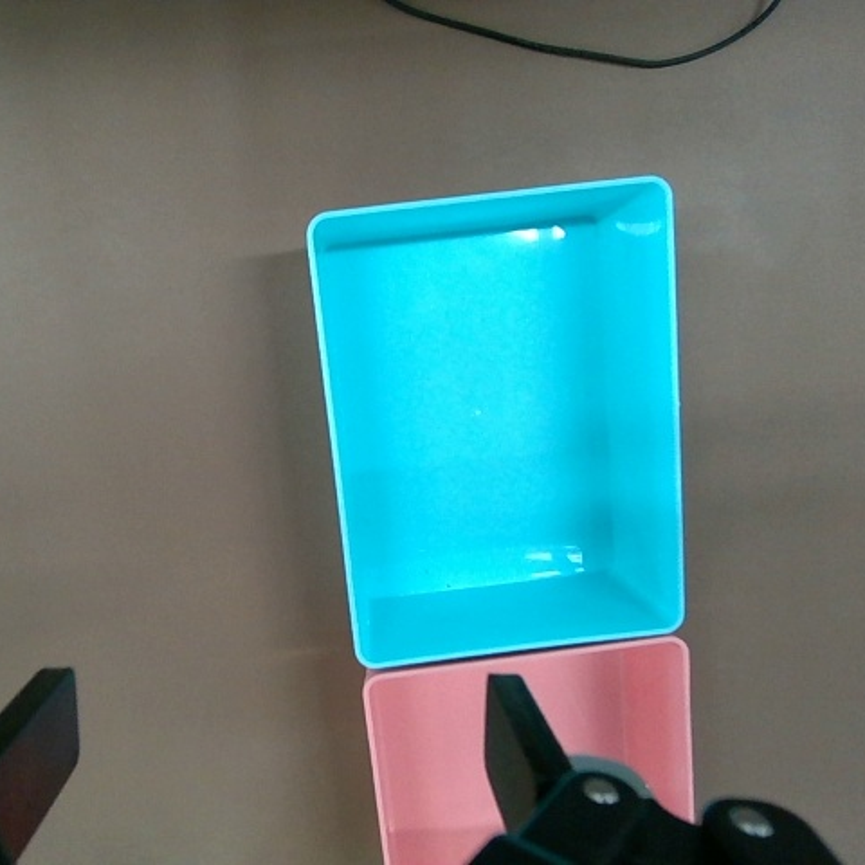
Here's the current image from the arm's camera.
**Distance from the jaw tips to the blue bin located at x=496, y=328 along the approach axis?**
16.2 in

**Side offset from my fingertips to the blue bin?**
right 5.7 in

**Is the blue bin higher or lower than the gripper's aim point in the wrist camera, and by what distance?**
up 3.9 in

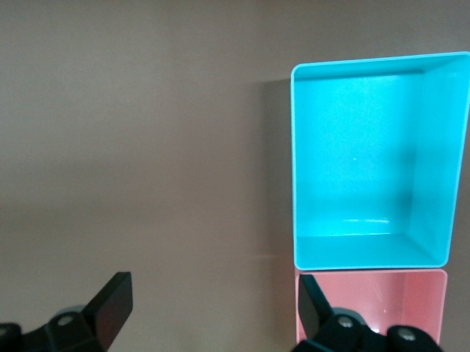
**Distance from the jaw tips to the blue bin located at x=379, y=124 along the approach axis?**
13.5 in

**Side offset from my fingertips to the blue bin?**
right 10.3 in

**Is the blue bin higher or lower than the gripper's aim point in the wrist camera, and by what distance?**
up 4.5 in

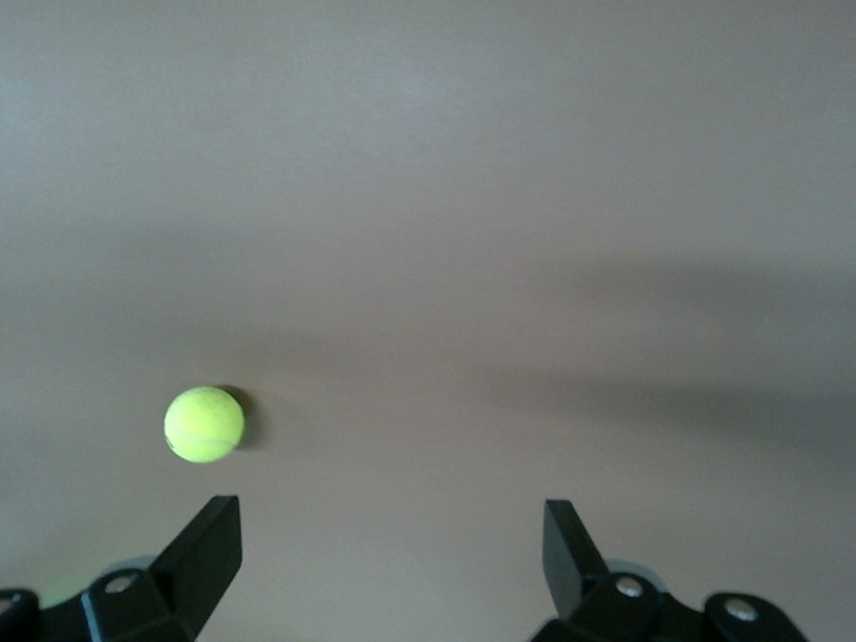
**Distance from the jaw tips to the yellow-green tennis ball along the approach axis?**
11.4 in

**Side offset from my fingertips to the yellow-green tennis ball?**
left 7.4 in

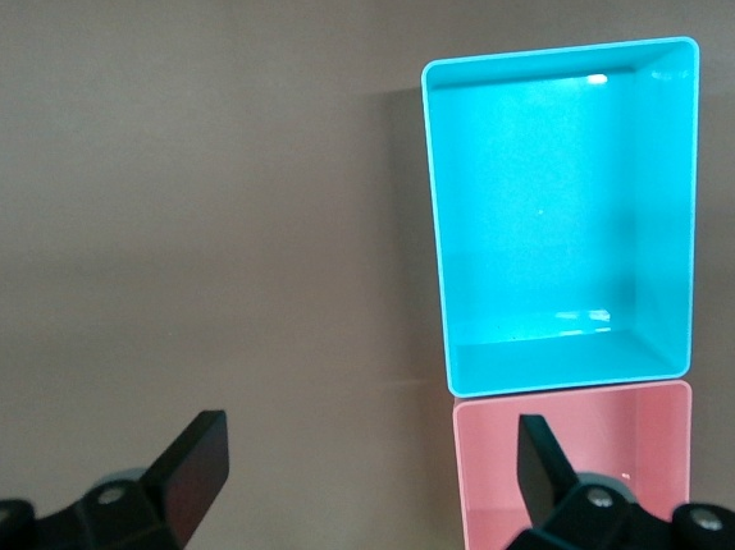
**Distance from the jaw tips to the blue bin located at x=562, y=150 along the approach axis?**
15.2 in

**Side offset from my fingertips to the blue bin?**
right 7.1 in

